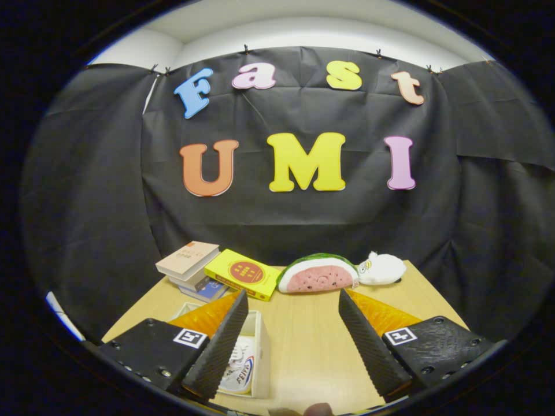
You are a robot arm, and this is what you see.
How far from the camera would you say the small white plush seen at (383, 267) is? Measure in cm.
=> 55.8
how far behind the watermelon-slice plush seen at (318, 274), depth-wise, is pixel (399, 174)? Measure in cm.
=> 17.3
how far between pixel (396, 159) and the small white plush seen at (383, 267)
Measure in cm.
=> 59.2
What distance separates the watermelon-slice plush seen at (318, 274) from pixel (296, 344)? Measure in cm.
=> 29.1
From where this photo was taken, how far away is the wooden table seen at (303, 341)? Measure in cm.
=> 37.2
